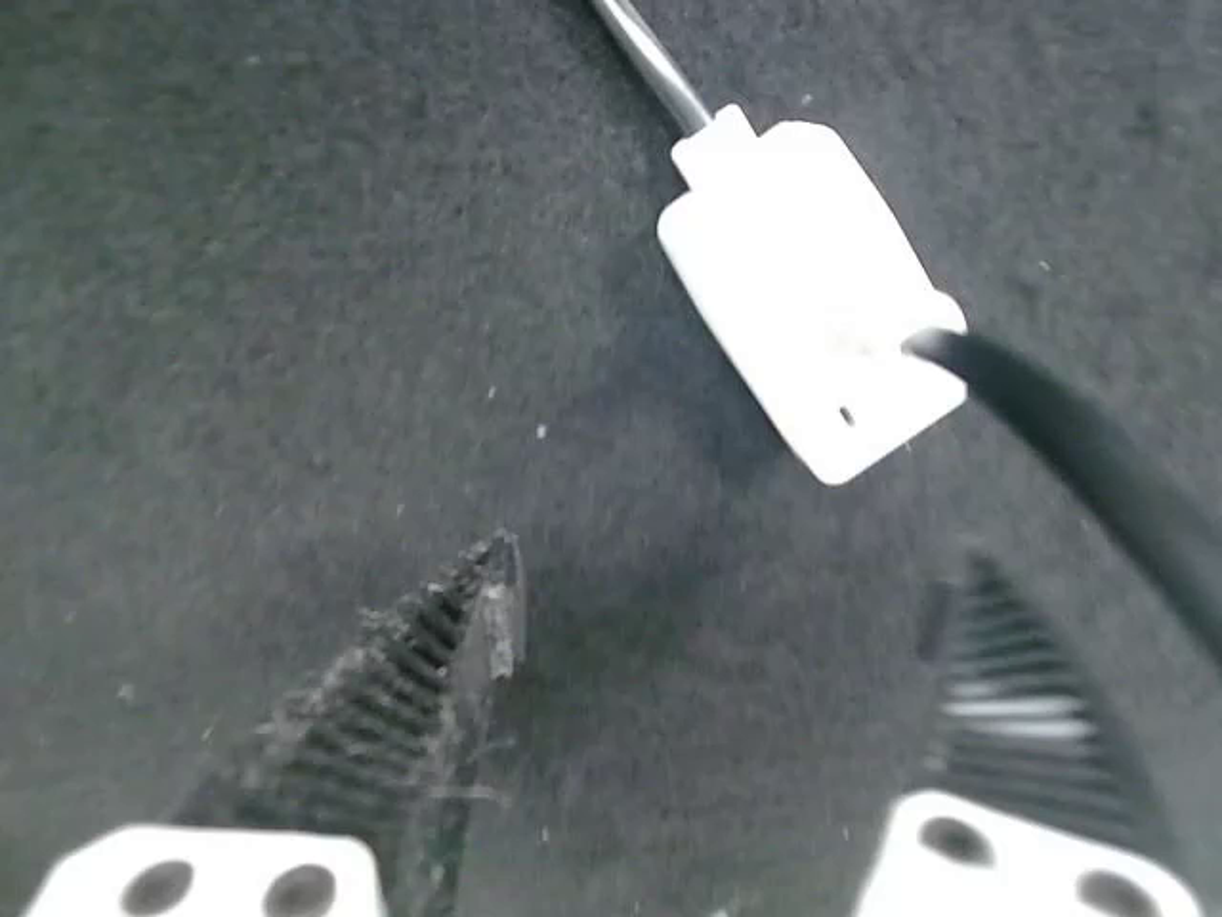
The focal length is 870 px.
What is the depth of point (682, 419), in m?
0.153
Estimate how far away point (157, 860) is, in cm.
7.2
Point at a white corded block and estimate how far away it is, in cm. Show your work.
Pixel: (787, 247)
Endpoints: (707, 126), (913, 436)
Apparent span = √((913 − 707)² + (436 − 126)²) = 372 px
Real span ≈ 5.8 cm
Distance = focal length × real span ÷ apparent span = 870 × 5.8 ÷ 372 = 13.6 cm
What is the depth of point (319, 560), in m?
0.149
